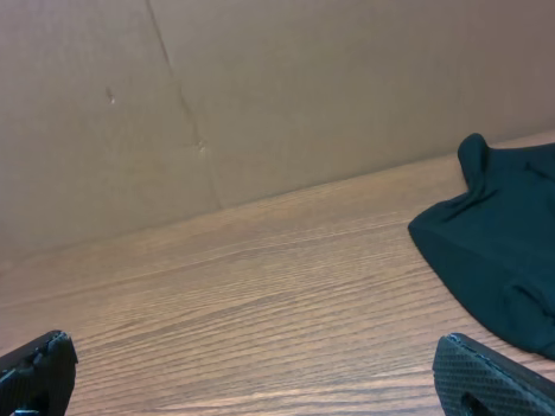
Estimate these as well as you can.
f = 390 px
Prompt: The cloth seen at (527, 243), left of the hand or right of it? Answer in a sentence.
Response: Aligning the TCP with the cloth seen at (527, 243) requires a shift to the right.

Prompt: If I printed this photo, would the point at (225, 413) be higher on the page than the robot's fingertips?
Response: No.

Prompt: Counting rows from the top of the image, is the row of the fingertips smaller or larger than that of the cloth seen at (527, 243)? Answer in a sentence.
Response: The row number is larger for the fingertips.

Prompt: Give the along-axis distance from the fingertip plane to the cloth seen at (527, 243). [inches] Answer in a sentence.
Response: The gripper's remaining advance to be level with the cloth seen at (527, 243) is 9.6 inches.

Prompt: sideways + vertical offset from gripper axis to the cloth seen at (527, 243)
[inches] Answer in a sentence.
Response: The alignment correction needed for the cloth seen at (527, 243) in the gripper's own frame is 10.0 inches to the right and 4.1 inches down.

